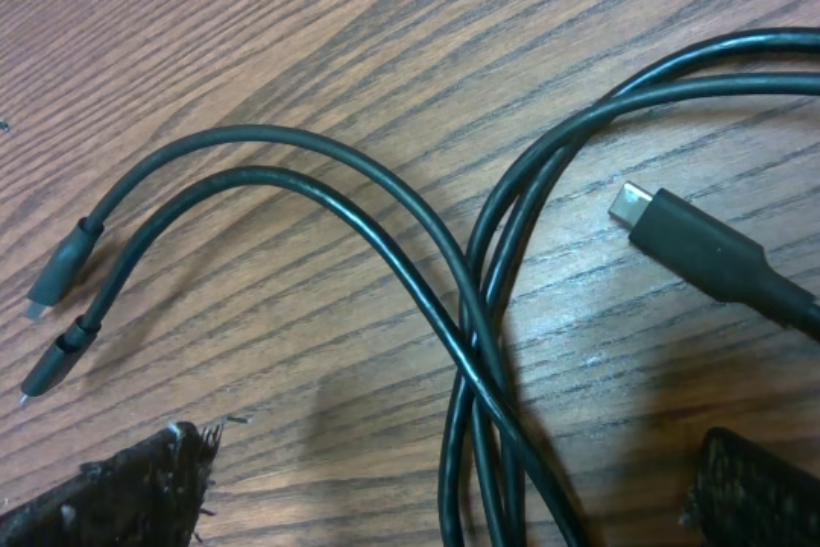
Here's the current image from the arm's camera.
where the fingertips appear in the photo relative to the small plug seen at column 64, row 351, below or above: below
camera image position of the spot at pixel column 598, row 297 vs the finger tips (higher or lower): higher
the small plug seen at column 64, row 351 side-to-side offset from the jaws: left: 11.9 centimeters
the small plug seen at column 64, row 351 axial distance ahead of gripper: 5.0 centimeters
